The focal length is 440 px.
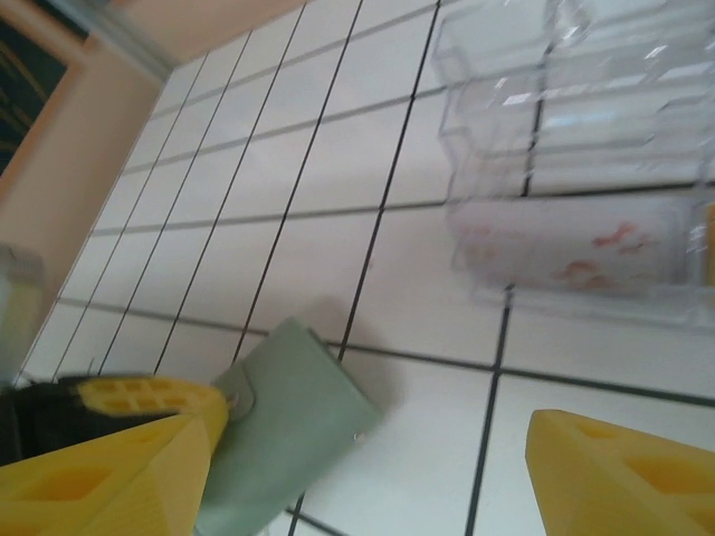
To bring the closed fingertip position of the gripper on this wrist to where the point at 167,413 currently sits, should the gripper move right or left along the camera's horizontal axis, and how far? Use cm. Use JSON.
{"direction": "left", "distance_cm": 8.1}

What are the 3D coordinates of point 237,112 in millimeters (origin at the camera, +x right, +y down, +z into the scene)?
(-139, -186, 508)

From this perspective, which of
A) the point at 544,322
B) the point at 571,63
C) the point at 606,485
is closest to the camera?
the point at 606,485

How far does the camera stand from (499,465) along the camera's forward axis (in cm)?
20.0

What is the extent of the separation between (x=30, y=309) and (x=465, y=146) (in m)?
0.25

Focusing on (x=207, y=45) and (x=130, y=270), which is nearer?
(x=130, y=270)

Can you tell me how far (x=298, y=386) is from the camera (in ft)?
0.74

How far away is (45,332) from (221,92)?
385mm

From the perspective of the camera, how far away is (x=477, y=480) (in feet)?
0.67

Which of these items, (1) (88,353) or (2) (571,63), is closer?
(2) (571,63)

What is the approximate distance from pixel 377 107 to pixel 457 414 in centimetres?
25.3

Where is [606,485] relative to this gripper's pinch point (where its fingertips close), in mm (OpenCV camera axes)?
(35, -3, -29)

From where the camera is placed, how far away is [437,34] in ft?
1.17

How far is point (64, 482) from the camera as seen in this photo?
70 mm

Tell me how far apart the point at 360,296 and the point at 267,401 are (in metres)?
0.09

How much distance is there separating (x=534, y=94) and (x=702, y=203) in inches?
6.19

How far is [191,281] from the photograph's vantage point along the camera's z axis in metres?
0.41

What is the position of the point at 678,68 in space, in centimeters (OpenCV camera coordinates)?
(16.9, -10.7, 22.9)

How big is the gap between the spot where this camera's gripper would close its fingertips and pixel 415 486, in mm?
147

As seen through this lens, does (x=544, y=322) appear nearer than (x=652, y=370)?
No

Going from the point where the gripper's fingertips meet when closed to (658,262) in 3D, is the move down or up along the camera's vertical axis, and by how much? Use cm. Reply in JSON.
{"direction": "up", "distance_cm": 3.8}

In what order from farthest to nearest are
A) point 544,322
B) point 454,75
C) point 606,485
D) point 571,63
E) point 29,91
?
point 29,91 > point 454,75 > point 571,63 > point 544,322 > point 606,485

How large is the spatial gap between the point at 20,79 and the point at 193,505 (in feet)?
2.44

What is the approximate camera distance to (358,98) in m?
0.38

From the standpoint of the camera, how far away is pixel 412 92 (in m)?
0.34

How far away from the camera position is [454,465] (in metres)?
0.21

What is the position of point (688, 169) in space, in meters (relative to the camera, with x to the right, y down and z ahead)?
(0.157, -0.049, 0.206)
